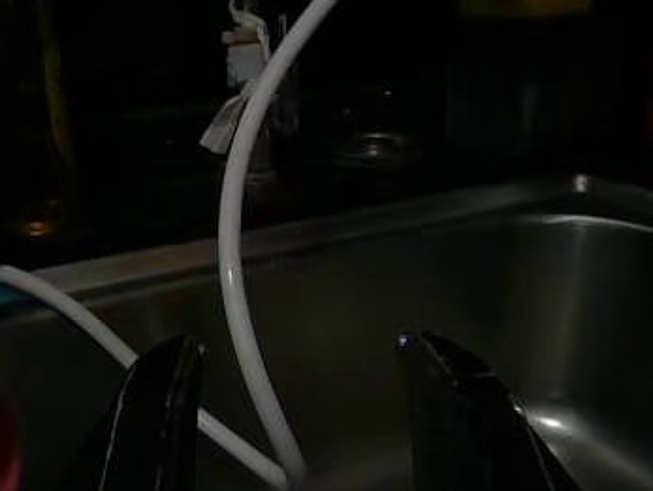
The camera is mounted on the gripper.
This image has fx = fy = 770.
> Would you say the surface at (55, 294) sits under 600 mm away from the camera?
a. No b. Yes
b
> Is the distance from the camera to the white hose @ (232, 207) smaller than the distance from the camera to the surface at (14, 377)?
a. No b. Yes
b
> How far is the surface at (339, 298) from me, looking through this camera?
a. 516 mm b. 1086 mm
a
> In this photo, does the surface at (384, 478) lie less than 1000 mm from the point the shot was taken from?
a. Yes b. No
a
> Estimate how far from the lens the surface at (546, 364) is.
a. 598 mm b. 1075 mm c. 1935 mm
a
> Compare the depth of the surface at (172, 170) and the surface at (452, 407); which is closer to the camera?
a. the surface at (172, 170) b. the surface at (452, 407)
b
> Estimate the real-world distance between the surface at (55, 294) and the white hose @ (232, 207).
a. 250 mm b. 471 mm c. 132 mm d. 887 mm
c
